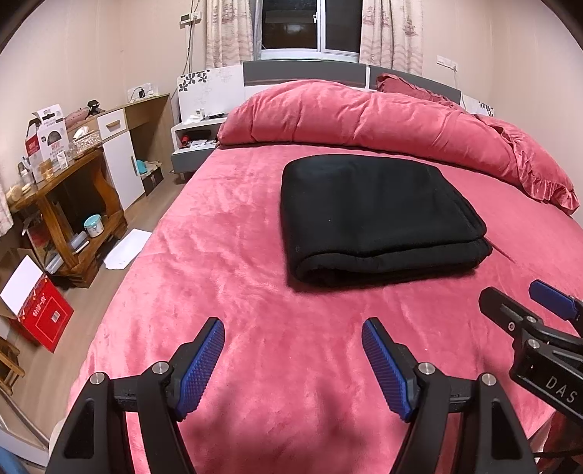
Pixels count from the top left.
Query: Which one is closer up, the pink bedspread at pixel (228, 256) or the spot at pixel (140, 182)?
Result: The nearer one is the pink bedspread at pixel (228, 256).
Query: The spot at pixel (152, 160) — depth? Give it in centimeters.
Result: The camera is 187.1 cm from the spot at pixel (152, 160).
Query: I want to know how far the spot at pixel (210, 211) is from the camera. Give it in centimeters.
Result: Roughly 41.0 cm.
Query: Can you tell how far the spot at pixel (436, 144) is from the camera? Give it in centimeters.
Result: About 61.9 cm.
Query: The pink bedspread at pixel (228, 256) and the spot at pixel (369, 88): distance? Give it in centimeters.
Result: About 186.6 cm, straight-line.
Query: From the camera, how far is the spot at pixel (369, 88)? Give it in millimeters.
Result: The spot at pixel (369, 88) sits about 1541 mm away.
